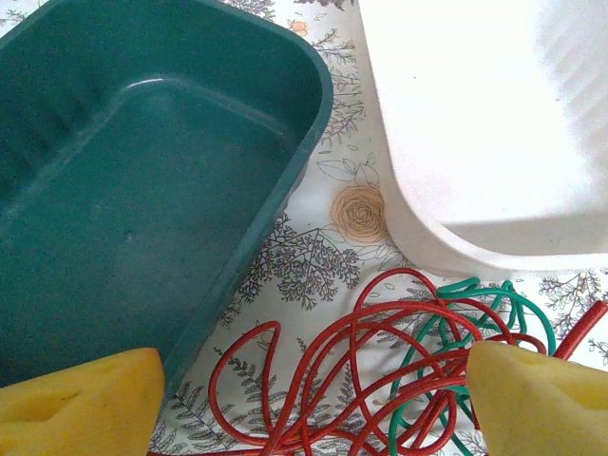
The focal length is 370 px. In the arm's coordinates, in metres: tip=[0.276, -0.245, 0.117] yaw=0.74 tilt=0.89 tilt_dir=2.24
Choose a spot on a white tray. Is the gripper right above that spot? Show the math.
White tray: pixel (492, 87)
Going straight down, the gripper lands at: (298, 382)
Gap right in the picture: about 0.139 m
Gap up in the picture: about 0.192 m
Picture right, in the arm's axes = (cos(yaw), sin(yaw)) = (cos(0.74), sin(0.74)) = (0.738, 0.674)
Picture up, in the arm's axes = (-sin(yaw), cos(yaw)) = (-0.674, 0.738)
Move = gap right * picture right + gap up * picture up = 0.139 * (0.738, 0.674) + 0.192 * (-0.674, 0.738) = (-0.027, 0.235) m
New position = tip + move = (0.276, -0.245) + (-0.027, 0.235) = (0.249, -0.010) m
Length of the move = sqrt((-0.027)^2 + 0.235^2) = 0.237 m
Lined up (within 0.02 m)? 0.237 >= 0.02, so no
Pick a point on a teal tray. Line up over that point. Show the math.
Teal tray: pixel (163, 123)
Going straight down, the gripper lands at: (298, 382)
Gap right in the picture: about -0.088 m
Gap up in the picture: about 0.156 m
Picture right, in the arm's axes = (cos(yaw), sin(yaw)) = (cos(0.74), sin(0.74)) = (0.738, 0.674)
Picture up, in the arm's axes = (-sin(yaw), cos(yaw)) = (-0.674, 0.738)
Move = gap right * picture right + gap up * picture up = -0.088 * (0.738, 0.674) + 0.156 * (-0.674, 0.738) = (-0.170, 0.056) m
New position = tip + move = (0.276, -0.245) + (-0.170, 0.056) = (0.106, -0.189) m
Length of the move = sqrt((-0.170)^2 + 0.056^2) = 0.179 m
Lined up already (within 0.02 m)? 0.179 >= 0.02, so no
